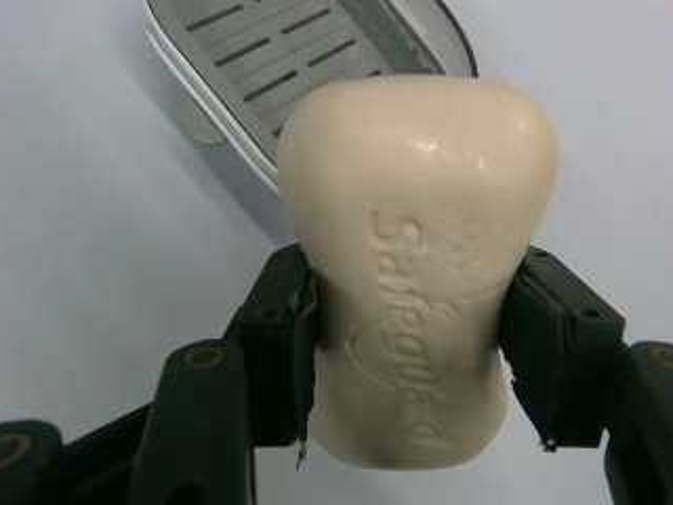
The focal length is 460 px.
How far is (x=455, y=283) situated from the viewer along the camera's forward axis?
0.078m

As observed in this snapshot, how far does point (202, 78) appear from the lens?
149 millimetres

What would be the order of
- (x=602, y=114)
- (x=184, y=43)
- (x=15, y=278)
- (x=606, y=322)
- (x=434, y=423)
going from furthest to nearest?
(x=602, y=114) > (x=15, y=278) > (x=184, y=43) > (x=434, y=423) > (x=606, y=322)

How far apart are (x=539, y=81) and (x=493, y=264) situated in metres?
0.186

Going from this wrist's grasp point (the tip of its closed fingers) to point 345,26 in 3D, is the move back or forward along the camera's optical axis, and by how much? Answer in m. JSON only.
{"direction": "forward", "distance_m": 0.082}

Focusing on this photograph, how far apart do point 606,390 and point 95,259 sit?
0.627 ft

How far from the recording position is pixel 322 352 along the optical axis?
9.3 centimetres

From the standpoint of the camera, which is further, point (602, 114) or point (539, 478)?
point (602, 114)

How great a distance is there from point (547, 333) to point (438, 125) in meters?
0.038

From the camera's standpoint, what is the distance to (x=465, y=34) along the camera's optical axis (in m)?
0.220

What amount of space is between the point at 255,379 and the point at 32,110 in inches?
7.32

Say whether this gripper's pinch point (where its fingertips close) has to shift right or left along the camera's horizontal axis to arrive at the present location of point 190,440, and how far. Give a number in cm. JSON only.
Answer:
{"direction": "left", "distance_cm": 3.4}

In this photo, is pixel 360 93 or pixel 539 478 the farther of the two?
pixel 539 478

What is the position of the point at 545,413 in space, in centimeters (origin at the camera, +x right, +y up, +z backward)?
(3.5, -2.7, -7.4)

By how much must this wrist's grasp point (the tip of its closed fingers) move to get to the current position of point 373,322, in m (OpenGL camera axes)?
(-0.010, -0.006, 0.029)

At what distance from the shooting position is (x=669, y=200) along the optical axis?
0.223m

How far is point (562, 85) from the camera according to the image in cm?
22.4

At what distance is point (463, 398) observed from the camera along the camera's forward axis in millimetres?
87

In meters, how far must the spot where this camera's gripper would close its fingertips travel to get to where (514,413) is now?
0.133

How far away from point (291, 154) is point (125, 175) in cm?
14.5

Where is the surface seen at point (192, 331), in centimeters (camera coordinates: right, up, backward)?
(-6.0, -3.3, -19.7)

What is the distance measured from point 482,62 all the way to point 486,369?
0.594 feet

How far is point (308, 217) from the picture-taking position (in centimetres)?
8.1

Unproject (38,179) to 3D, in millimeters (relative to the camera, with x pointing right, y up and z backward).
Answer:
(-122, 30, -196)

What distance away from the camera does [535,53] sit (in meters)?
0.224

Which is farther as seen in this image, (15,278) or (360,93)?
(15,278)

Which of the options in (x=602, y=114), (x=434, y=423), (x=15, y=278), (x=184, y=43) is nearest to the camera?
(x=434, y=423)
